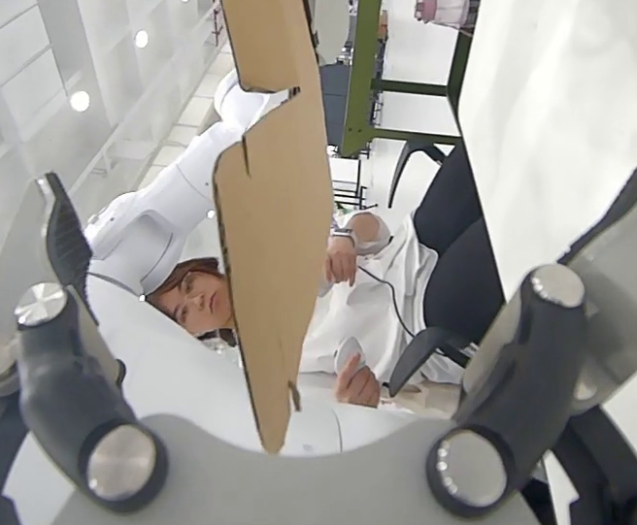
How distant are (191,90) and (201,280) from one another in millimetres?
6284

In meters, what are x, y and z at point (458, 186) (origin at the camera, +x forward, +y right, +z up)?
(0.875, 0.268, 0.143)

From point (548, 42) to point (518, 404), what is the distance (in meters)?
0.42

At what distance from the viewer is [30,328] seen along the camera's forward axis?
79 mm

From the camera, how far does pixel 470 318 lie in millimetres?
832

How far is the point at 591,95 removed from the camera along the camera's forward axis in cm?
32.3

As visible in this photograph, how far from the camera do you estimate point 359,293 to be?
1035 mm

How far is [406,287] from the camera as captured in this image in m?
1.00

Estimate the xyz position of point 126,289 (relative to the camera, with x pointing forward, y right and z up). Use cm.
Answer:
(60.8, -24.3, -3.3)

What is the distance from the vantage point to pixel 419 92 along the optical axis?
116.1 cm

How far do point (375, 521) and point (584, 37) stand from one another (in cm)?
38.9

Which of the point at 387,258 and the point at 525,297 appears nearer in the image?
the point at 525,297

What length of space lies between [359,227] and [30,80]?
4.79 m

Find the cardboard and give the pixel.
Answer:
[270, 197]

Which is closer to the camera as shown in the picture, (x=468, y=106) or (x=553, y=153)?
(x=553, y=153)

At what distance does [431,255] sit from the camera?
992 mm

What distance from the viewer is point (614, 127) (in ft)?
0.98

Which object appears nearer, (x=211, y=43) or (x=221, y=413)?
(x=221, y=413)
